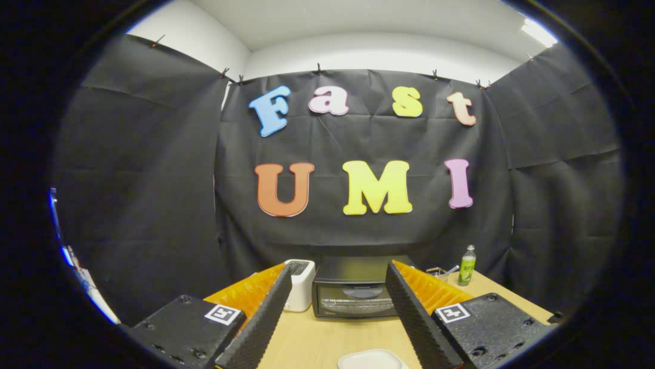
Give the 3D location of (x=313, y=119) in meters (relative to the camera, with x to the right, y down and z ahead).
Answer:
(-0.081, -0.418, 1.026)

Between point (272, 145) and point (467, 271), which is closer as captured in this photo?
point (467, 271)

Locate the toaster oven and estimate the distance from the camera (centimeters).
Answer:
(351,291), 45.0 centimeters

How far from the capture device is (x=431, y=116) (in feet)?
3.191

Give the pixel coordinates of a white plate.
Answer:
(371,365)

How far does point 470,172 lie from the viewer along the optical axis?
87.1 centimetres

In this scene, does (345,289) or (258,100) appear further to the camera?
(258,100)

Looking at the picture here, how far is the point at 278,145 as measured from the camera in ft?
3.331

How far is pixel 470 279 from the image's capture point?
53.5 cm

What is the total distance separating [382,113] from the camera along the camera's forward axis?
1003 mm

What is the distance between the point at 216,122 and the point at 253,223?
2.303ft

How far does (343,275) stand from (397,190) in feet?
1.898

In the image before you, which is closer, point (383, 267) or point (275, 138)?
point (383, 267)

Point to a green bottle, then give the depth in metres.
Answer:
(466, 265), 0.553 metres

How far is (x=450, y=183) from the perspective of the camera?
0.870 metres

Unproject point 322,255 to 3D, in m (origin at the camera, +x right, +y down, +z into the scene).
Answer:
(-0.031, 0.397, 0.893)

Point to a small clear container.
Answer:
(437, 273)

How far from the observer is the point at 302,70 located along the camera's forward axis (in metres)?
1.110

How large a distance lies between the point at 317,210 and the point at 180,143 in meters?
0.808

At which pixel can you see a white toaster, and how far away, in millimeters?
[300, 283], 510 millimeters

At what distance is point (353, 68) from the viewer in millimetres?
1102

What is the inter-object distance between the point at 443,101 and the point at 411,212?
2.818 ft
